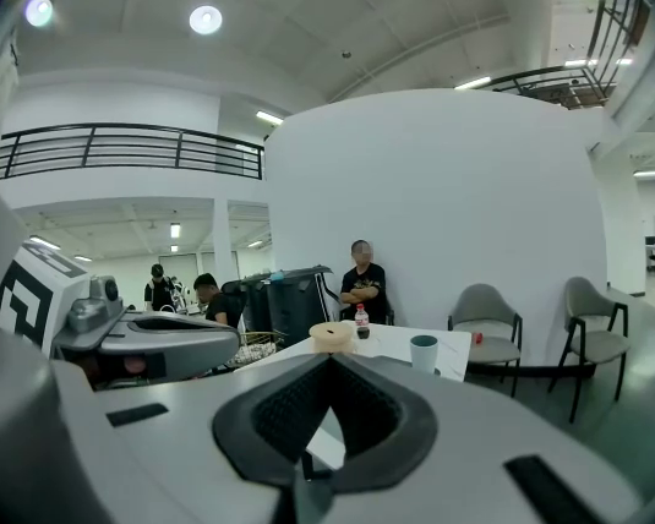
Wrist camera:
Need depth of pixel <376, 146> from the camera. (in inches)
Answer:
66.3 in
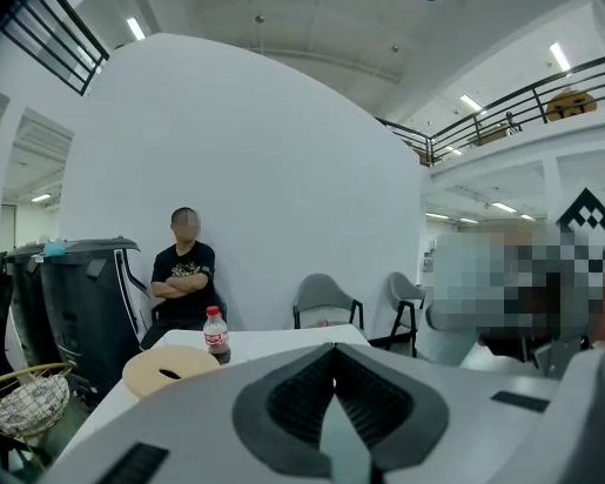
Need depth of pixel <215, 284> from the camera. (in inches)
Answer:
52.8 in
